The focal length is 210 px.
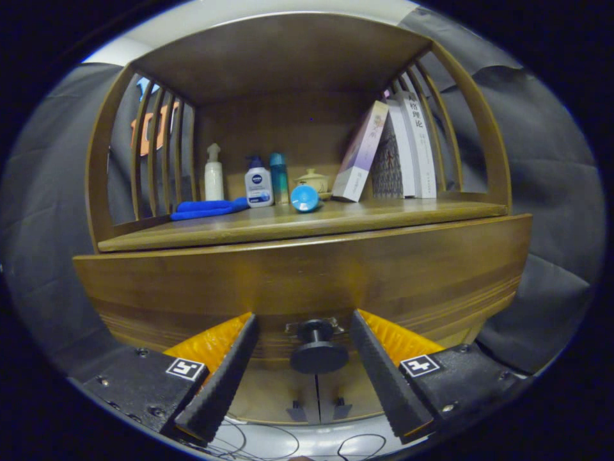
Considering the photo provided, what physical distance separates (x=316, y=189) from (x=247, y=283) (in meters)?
0.33

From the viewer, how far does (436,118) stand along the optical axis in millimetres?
277

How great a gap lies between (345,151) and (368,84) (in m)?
0.25

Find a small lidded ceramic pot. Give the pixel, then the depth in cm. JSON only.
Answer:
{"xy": [313, 180], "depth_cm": 42.0}

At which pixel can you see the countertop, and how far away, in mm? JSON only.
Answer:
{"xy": [400, 215], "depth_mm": 151}

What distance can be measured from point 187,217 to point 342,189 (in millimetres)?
299

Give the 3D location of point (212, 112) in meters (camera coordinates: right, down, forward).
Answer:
(-0.266, -0.387, 0.443)

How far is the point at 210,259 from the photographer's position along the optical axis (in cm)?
13.0

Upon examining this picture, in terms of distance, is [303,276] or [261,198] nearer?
[303,276]

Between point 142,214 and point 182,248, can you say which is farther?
point 142,214

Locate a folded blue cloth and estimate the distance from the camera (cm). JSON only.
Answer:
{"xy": [208, 209], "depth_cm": 36.1}

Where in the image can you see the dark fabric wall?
(534,191)

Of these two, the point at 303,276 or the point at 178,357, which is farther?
the point at 303,276

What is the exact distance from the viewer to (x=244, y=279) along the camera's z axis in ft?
0.44

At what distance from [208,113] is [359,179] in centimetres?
48.0

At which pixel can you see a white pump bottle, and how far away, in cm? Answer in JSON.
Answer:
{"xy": [214, 173], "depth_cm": 44.4}

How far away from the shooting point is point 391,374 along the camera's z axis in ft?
0.20

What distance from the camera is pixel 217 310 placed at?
0.451ft

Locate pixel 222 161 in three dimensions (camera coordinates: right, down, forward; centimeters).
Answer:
(-22.1, -21.0, 48.0)

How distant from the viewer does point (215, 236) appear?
148mm

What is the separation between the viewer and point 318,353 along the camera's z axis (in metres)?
0.10

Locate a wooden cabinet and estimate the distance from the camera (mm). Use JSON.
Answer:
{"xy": [304, 282], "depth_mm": 137}

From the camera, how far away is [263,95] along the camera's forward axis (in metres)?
0.44
